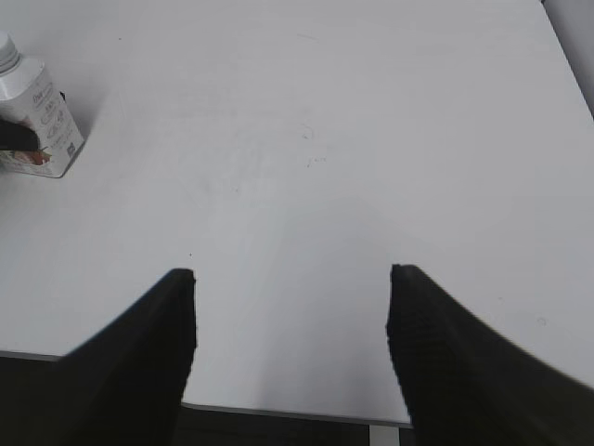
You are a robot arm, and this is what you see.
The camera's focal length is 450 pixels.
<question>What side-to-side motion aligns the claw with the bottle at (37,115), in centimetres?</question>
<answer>Around 20.4 cm to the left.</answer>
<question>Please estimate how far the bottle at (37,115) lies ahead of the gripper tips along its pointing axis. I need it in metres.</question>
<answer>Looks like 0.277 m.</answer>
